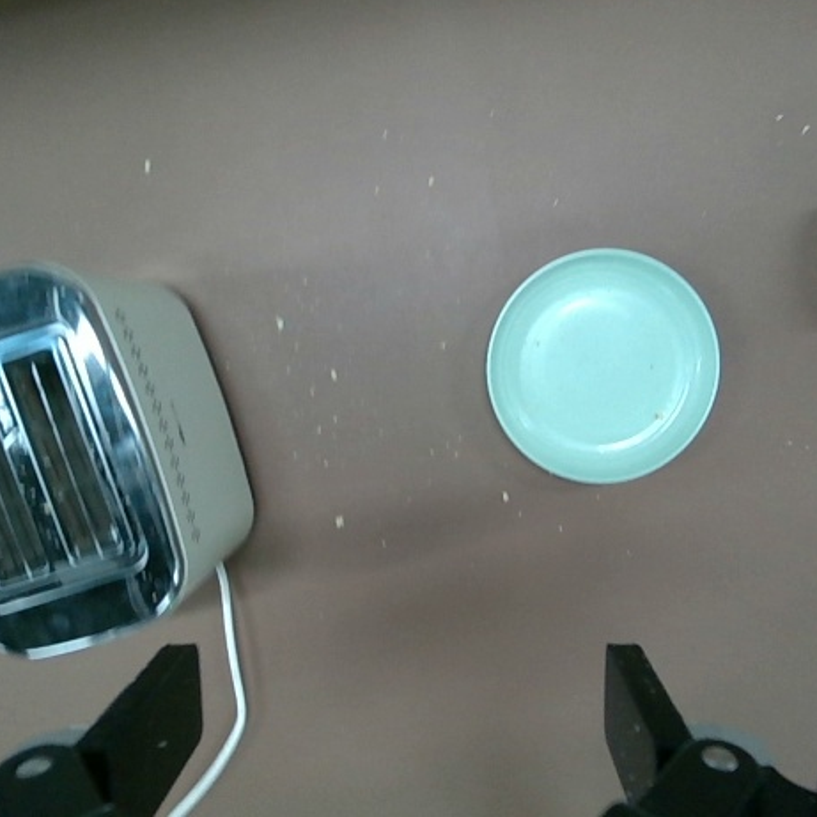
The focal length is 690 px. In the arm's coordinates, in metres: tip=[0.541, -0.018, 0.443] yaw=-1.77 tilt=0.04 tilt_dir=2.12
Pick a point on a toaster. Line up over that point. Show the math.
Toaster: pixel (62, 431)
Going straight down, the gripper lands at: (453, 410)
Gap right in the image ≈ -0.252 m
Gap up in the image ≈ 0.014 m (measured in the arm's xy plane; from this camera angle, the point appears below the landing spot)
Image right, in the arm's axes = (cos(yaw), sin(yaw)) = (cos(-1.77), sin(-1.77)) = (-0.198, -0.980)
Image up, in the arm's axes = (-sin(yaw), cos(yaw)) = (0.980, -0.198)
Move = gap right × image right + gap up × image up = -0.252 × (-0.198, -0.980) + 0.014 × (0.980, -0.198) = (0.064, 0.244) m
New position = tip + move = (0.541, -0.018) + (0.064, 0.244) = (0.605, 0.226) m
Distance to move = √(0.064² + 0.244²) = 0.252 m
Lined up before moving (within 0.02 m)? 0.252 ≥ 0.02, so no
